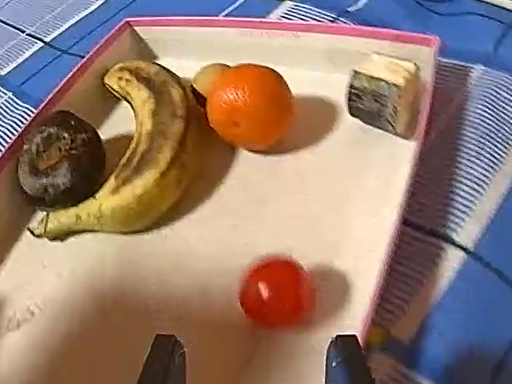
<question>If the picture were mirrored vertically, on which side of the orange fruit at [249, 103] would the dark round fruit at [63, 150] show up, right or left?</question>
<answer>left</answer>
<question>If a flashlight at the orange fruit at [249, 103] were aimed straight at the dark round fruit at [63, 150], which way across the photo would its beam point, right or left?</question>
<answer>left</answer>
